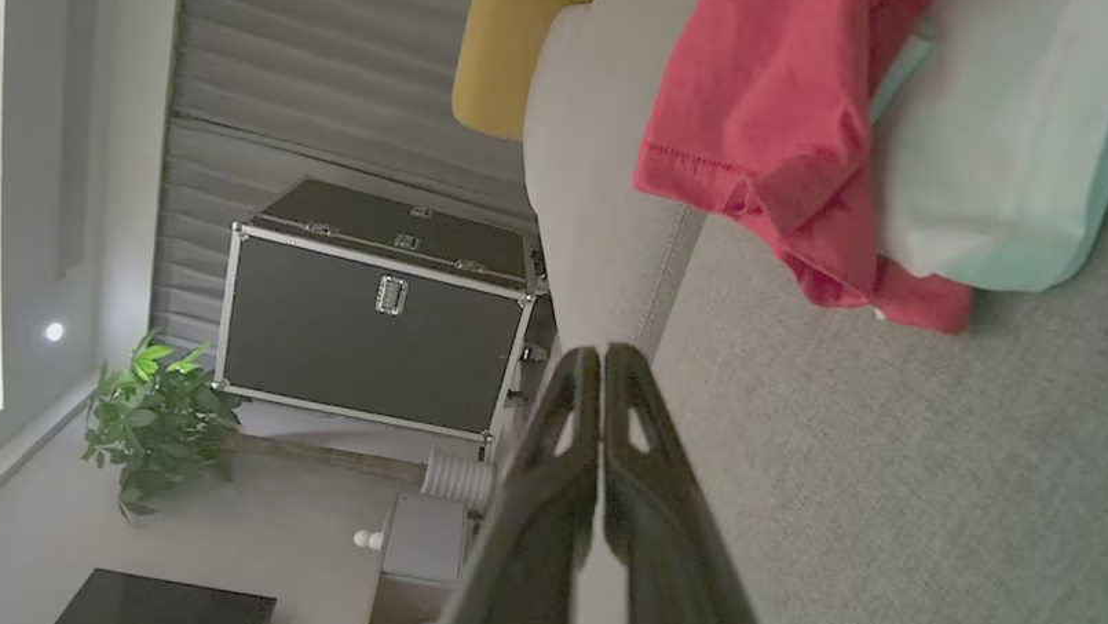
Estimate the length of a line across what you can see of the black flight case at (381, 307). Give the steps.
Real size ≈ 121.8 cm
Edges: (226, 277), (535, 338)
Size in pixels = sqrt((535 - 226)^2 + (338 - 277)^2) = 315 px
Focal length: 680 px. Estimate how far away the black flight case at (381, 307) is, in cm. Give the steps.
Depth = focal length * real size / size in pixels = 680 * 121.8 / 315 = 262.9 cm
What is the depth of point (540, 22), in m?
2.607
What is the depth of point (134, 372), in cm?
319.0
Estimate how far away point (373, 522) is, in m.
3.397
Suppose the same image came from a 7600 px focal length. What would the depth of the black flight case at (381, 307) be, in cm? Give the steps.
Depth = focal length * real size / size in pixels = 7600 * 121.8 / 315 = 2938.7 cm
